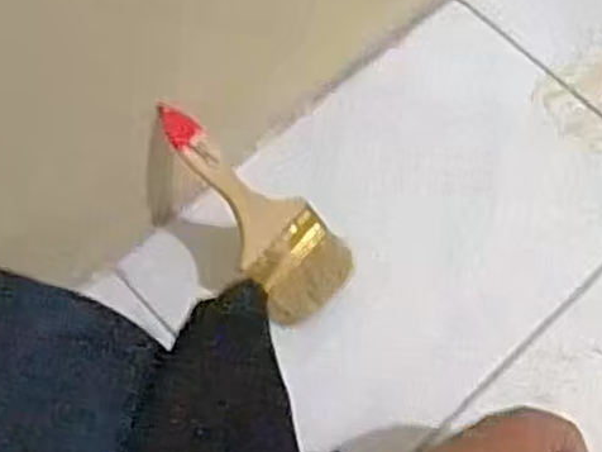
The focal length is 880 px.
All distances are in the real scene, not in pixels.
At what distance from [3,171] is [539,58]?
47.0 cm

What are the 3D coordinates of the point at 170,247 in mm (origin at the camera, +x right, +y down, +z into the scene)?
(-99, 16, 663)

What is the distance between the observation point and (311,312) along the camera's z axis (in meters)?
0.635

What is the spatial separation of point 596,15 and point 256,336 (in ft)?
1.652

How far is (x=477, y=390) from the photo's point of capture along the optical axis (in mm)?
637

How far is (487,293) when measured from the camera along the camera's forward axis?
2.222 ft

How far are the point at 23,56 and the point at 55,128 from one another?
68 mm

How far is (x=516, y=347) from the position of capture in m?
0.657

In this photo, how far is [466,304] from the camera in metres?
0.668

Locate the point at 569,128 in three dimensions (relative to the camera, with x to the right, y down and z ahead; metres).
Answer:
(0.225, -0.082, 0.752)

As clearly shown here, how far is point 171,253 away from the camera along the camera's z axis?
0.661m

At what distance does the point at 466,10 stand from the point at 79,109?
35.4 centimetres

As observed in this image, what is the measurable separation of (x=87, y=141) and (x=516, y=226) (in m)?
0.384

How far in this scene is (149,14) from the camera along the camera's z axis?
83.5 cm

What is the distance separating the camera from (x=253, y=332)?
49.7 centimetres

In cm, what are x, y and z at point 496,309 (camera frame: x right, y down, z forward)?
(14.7, 6.3, 67.0)

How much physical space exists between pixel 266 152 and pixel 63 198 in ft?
0.662

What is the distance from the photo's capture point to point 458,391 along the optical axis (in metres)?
0.633
